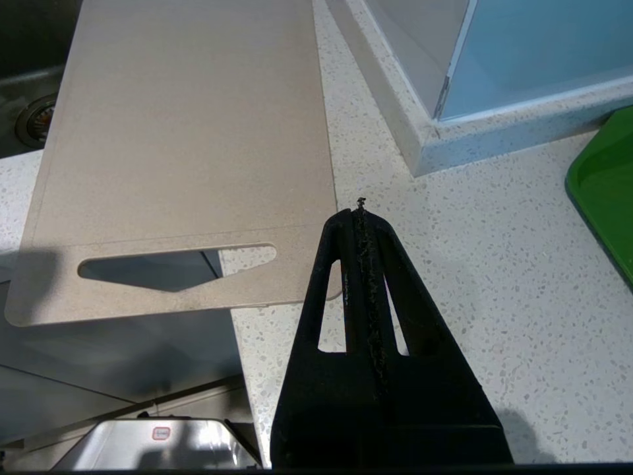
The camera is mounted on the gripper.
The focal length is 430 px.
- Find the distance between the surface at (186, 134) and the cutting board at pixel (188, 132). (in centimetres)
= 0.4
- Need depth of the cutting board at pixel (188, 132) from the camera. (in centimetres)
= 37.4
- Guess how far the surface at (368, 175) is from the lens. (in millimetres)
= 353
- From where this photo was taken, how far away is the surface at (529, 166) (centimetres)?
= 35.4
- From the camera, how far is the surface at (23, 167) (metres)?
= 0.371
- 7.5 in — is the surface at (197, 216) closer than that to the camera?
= No
